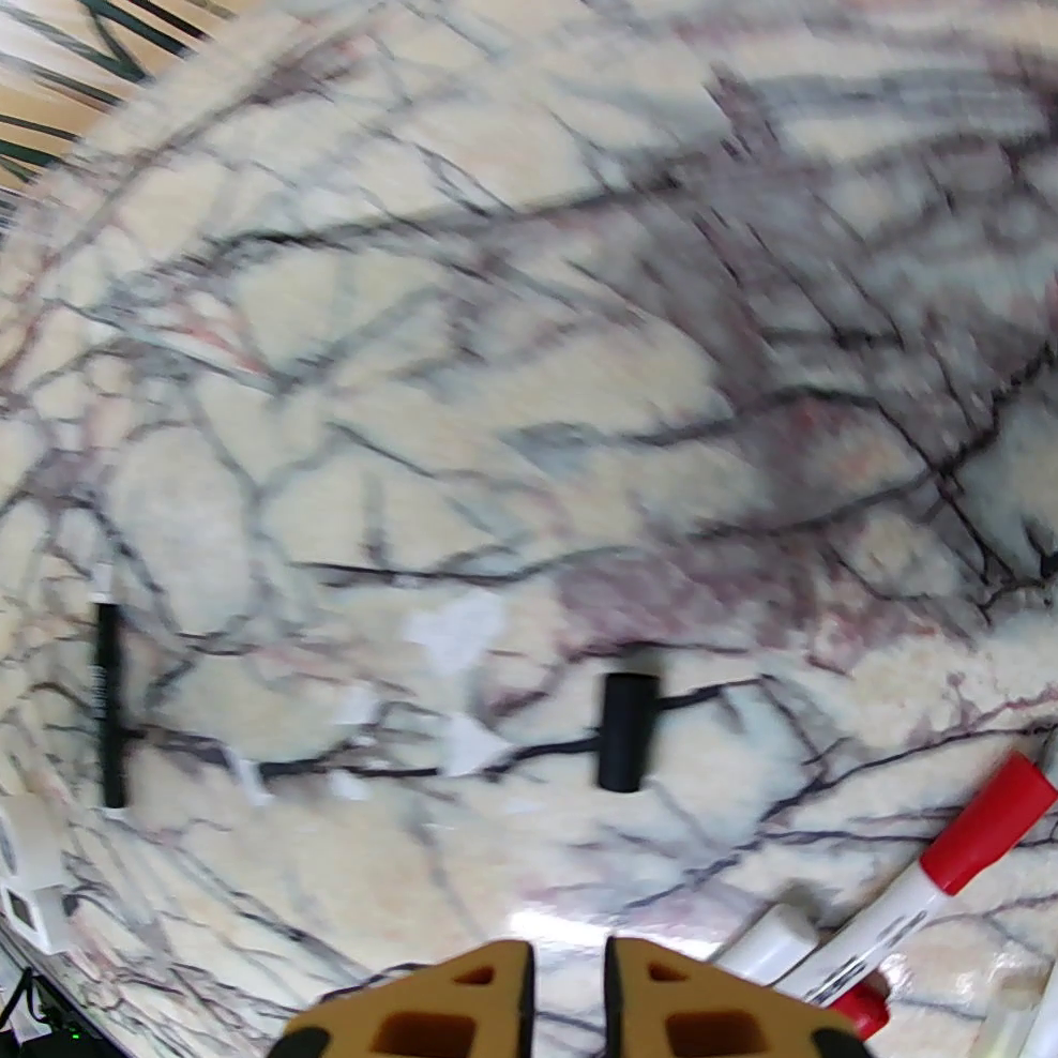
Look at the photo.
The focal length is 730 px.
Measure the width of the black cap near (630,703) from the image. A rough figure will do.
Around 14 mm
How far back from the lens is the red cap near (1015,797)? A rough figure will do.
Around 141 mm
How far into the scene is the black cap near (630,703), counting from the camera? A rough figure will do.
Around 185 mm
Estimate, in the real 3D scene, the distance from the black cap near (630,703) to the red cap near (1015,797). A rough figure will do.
Around 104 mm
